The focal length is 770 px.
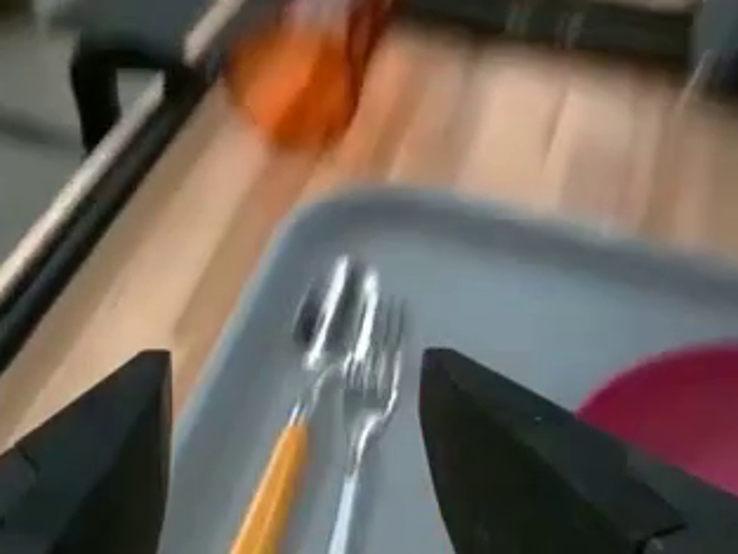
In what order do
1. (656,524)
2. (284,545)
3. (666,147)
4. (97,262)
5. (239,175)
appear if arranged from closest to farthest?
(656,524)
(284,545)
(97,262)
(239,175)
(666,147)

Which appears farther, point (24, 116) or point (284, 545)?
point (24, 116)

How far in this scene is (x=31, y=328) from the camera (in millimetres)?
388

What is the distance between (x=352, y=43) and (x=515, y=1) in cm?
13.6

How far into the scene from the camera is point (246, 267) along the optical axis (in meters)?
0.429

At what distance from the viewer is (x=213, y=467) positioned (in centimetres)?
34.5

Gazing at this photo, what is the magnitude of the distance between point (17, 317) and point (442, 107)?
308 mm

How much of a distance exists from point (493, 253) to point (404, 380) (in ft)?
0.333

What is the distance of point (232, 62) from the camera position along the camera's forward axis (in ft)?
1.762

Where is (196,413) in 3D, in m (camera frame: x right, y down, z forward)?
(-0.080, 0.063, 0.345)

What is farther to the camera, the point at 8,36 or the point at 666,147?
the point at 8,36

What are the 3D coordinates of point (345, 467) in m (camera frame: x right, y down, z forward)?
(-0.012, 0.087, 0.354)

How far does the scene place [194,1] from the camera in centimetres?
212.4

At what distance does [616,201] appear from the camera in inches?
18.97

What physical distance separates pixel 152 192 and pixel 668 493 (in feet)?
1.402

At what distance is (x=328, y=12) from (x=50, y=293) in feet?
0.944

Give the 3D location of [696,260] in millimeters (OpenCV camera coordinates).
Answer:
(165, -9, 425)

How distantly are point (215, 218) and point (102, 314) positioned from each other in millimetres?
92

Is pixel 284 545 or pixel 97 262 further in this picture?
pixel 97 262

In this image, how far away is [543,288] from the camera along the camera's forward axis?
432 mm

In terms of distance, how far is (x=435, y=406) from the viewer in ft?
0.341

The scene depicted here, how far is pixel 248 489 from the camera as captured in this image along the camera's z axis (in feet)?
1.129

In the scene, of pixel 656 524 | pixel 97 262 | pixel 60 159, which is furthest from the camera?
pixel 60 159
